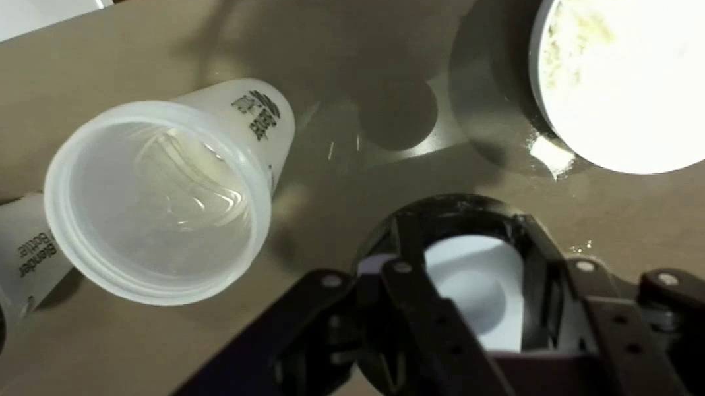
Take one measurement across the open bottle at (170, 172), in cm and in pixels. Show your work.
True size ≈ 8.9 cm
Endpoints: (155, 101), (199, 301)
Apparent size = √((199 − 155)² + (301 − 101)²) = 205 px
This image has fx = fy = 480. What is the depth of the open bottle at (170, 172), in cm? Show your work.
Distance = focal length × true size ÷ apparent size = 480 × 8.9 ÷ 205 = 20.8 cm
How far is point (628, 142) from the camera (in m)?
0.33
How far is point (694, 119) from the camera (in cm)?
33.0
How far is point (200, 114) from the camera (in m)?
0.20
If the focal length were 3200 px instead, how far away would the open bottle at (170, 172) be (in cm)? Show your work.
Distance = focal length × true size ÷ apparent size = 3200 × 8.9 ÷ 205 = 138.9 cm
